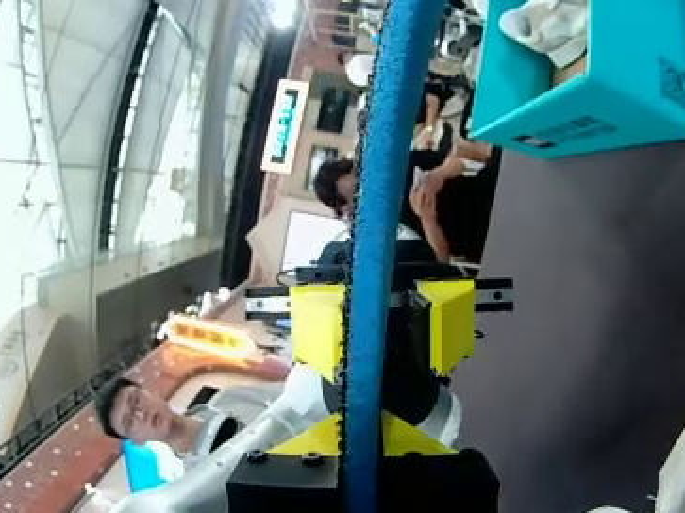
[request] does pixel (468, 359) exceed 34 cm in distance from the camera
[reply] Yes
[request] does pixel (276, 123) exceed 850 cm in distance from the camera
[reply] No
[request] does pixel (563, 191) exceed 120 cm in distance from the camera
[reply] No
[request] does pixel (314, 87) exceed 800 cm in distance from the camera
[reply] No
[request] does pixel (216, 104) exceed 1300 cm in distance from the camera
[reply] No
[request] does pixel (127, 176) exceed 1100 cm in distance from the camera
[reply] No
